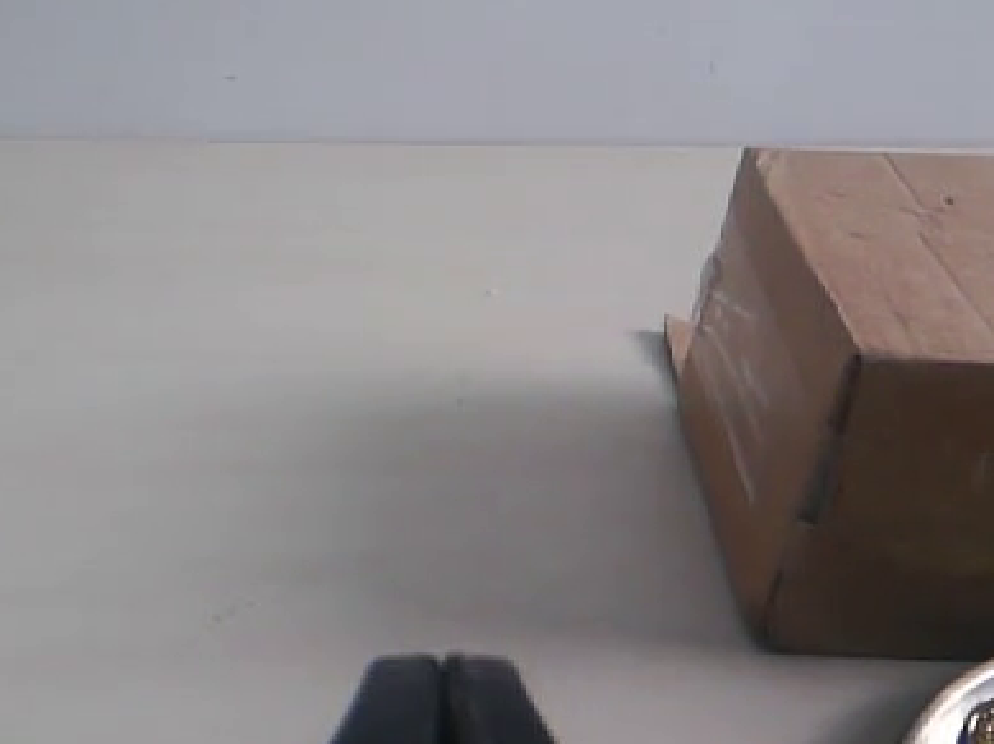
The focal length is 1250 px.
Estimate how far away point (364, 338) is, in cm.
51.1
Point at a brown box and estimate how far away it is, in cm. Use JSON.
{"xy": [969, 374], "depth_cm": 31.7}
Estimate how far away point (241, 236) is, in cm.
58.3
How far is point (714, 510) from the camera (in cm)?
41.8
